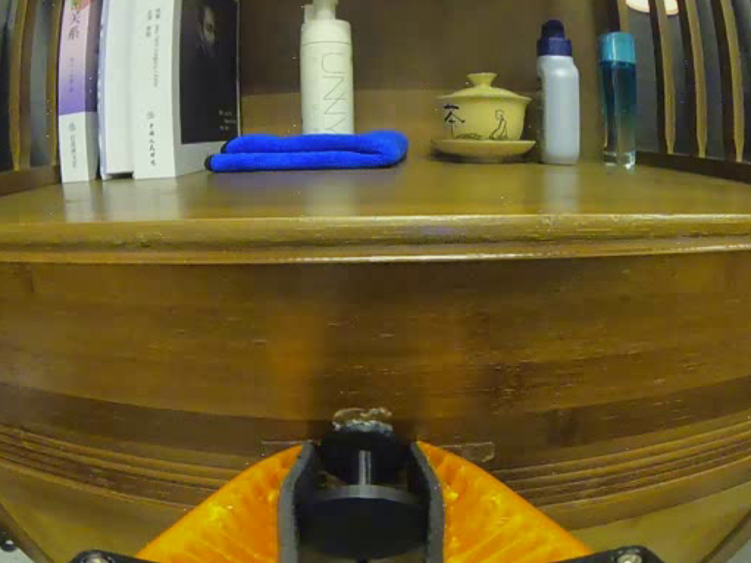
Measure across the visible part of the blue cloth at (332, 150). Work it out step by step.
Physical size ≈ 14.4 cm
Opposite edges: (210, 156), (405, 147)
Size in the image = sqrt((405 - 210)^2 + (156 - 147)^2) = 195 px
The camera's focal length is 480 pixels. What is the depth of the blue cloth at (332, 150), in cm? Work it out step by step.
Depth = focal length * physical size / size in the image = 480 * 14.4 / 195 = 35.4 cm
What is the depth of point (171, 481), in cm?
16.2
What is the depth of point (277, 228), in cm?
14.5
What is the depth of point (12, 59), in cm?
26.1
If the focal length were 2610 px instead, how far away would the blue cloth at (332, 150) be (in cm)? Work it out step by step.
Depth = focal length * physical size / size in the image = 2610 * 14.4 / 195 = 192.7 cm
